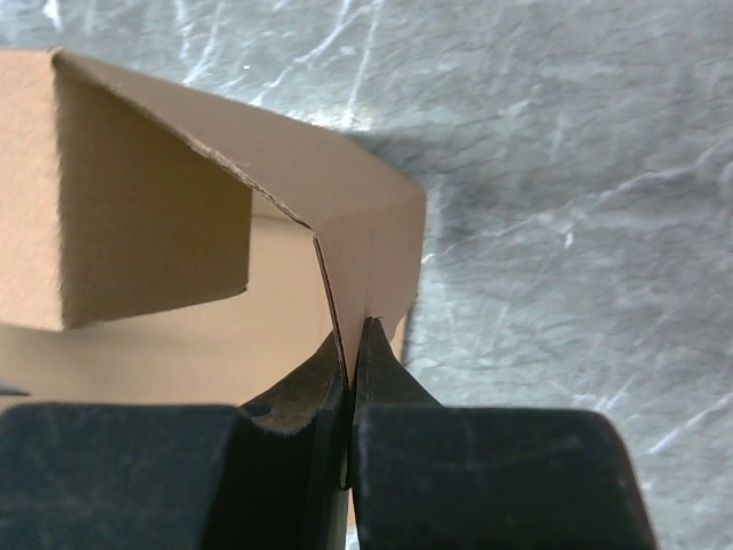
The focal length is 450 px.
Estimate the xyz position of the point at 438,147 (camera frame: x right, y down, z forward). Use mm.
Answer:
(38, -76, 273)

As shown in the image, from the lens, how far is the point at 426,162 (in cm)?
27.7

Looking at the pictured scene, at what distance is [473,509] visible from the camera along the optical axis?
2.9cm

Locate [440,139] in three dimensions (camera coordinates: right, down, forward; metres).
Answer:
(0.040, -0.081, 0.272)

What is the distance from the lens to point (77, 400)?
14.58 inches

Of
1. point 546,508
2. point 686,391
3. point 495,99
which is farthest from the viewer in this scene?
point 686,391

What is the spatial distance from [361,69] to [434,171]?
0.247 ft

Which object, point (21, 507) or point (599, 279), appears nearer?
point (21, 507)

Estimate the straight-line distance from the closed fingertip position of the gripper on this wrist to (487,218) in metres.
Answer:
0.158

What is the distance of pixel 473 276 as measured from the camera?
289 mm

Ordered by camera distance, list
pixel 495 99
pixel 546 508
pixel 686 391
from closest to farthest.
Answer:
pixel 546 508 → pixel 495 99 → pixel 686 391

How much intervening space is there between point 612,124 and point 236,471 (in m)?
0.280

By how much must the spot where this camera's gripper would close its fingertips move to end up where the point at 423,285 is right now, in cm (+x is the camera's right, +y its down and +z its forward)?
(3.7, -1.0, 14.7)

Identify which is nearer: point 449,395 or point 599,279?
point 599,279

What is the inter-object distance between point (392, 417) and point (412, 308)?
0.885 ft

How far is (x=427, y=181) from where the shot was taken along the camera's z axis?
279mm

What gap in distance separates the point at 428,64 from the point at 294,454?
0.261 m

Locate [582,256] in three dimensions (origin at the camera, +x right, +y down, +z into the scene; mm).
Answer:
(127, -10, 274)

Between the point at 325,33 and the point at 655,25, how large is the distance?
0.182 metres

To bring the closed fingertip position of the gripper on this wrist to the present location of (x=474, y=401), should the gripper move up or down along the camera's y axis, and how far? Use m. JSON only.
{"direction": "down", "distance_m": 0.071}

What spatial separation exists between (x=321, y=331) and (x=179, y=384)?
129mm

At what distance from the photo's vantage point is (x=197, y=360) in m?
0.339

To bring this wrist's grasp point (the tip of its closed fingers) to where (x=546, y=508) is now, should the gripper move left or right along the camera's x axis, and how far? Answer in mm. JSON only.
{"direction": "right", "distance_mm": 16}

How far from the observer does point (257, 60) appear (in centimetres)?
28.0

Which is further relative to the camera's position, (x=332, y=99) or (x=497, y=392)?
(x=497, y=392)

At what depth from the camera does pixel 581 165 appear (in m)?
0.261

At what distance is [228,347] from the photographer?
331 millimetres
